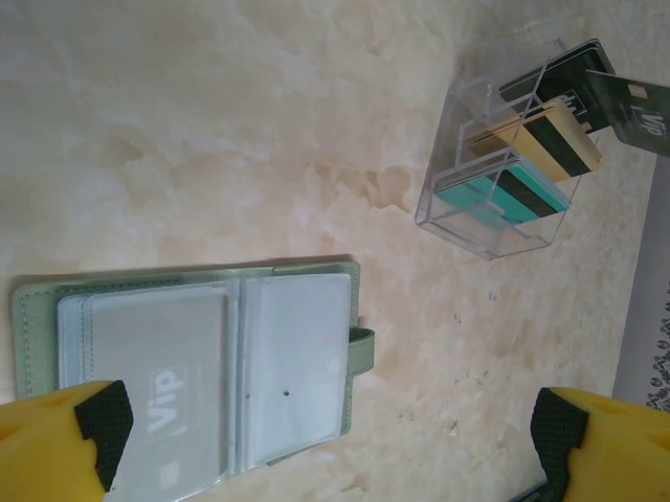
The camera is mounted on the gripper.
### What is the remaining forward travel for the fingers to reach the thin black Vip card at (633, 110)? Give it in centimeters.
18.3 cm.

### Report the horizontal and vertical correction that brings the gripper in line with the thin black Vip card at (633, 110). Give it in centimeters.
Correction is 17.7 cm right and 4.3 cm up.

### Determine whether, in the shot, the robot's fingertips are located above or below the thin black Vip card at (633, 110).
In the shot, the robot's fingertips are below the thin black Vip card at (633, 110).

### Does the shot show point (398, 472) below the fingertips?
Yes.

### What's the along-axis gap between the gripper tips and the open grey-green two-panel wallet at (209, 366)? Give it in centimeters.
Roughly 7.0 cm ahead of the tips.

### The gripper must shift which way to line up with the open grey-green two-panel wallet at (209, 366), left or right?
I'd say left.

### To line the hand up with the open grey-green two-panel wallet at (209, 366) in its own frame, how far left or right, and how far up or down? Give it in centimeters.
The gripper should go 5.3 cm left and 5.1 cm down.

